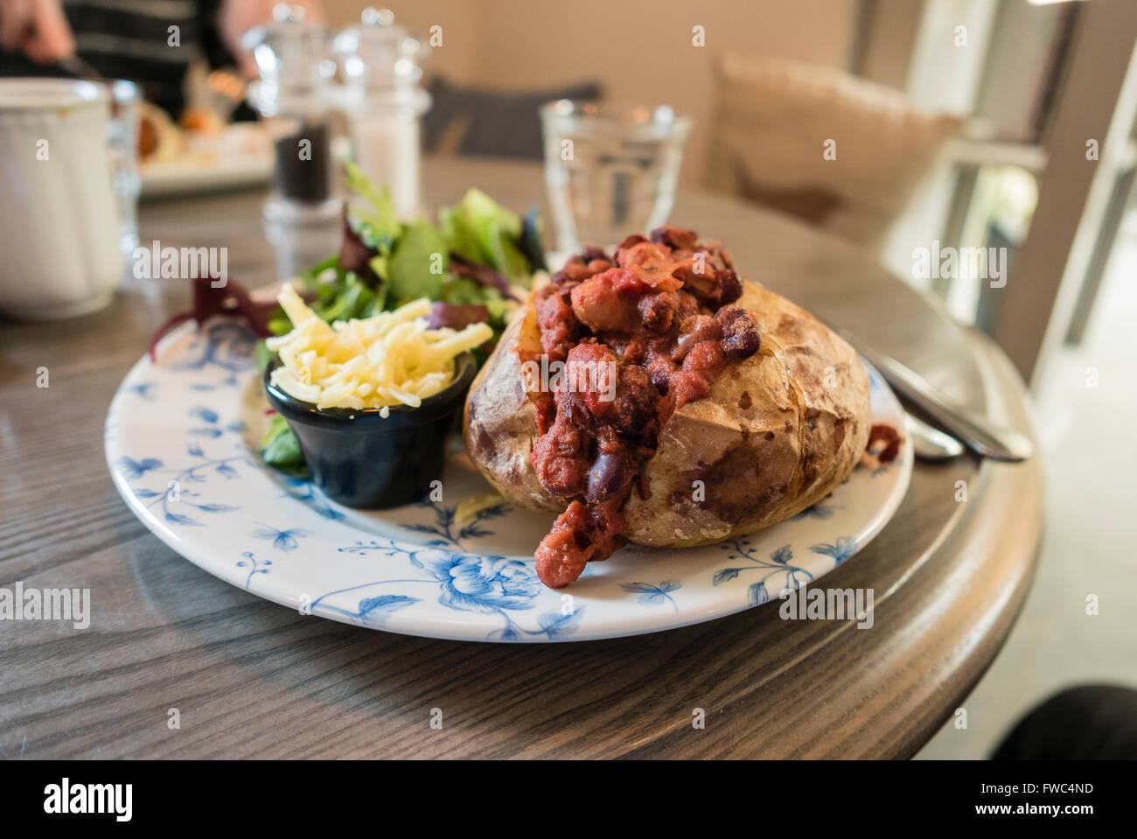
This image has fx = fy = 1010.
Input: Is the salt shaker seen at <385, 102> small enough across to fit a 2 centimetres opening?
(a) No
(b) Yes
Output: a
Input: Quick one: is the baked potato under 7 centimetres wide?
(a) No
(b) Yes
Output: a
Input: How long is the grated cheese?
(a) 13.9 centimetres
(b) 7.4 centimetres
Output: b
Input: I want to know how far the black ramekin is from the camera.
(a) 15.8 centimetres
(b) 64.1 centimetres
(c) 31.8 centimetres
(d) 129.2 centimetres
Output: c
